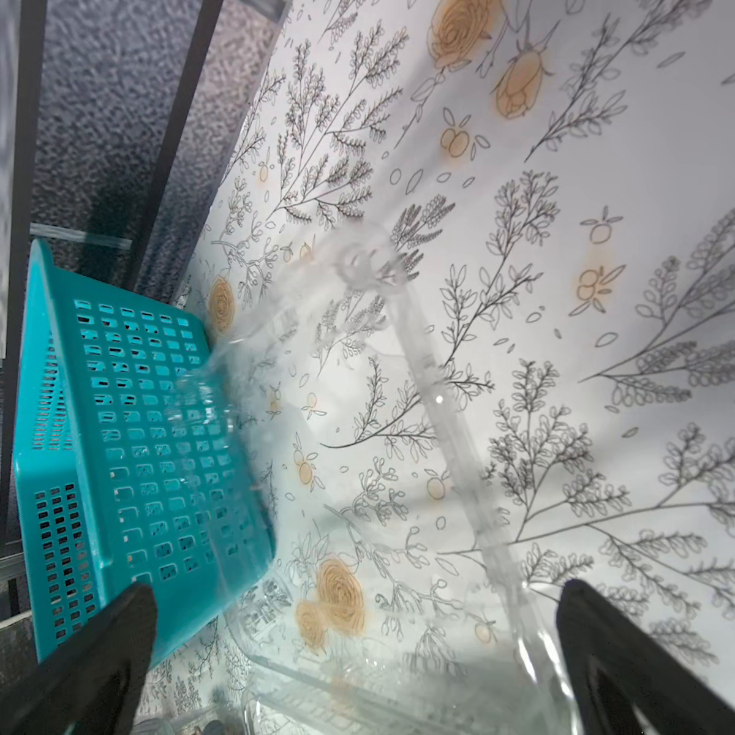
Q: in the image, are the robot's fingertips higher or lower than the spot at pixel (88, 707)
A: Higher.
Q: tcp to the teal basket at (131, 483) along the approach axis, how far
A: 10.5 cm.
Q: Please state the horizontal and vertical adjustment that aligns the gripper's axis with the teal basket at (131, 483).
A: 11.7 cm to the left; 5.8 cm down.
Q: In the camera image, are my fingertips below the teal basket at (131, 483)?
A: Yes.
